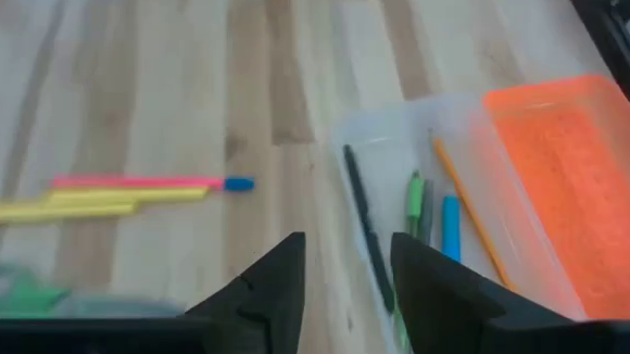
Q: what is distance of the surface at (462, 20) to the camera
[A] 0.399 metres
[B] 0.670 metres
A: [A] 0.399 metres
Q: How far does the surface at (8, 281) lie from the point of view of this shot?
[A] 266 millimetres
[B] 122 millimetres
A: [A] 266 millimetres
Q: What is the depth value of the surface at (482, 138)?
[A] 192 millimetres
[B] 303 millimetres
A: [B] 303 millimetres
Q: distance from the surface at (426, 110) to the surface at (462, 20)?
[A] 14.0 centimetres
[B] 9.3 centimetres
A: [A] 14.0 centimetres
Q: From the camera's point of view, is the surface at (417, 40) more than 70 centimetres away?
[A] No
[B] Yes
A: [A] No
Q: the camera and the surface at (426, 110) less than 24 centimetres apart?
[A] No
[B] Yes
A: [A] No
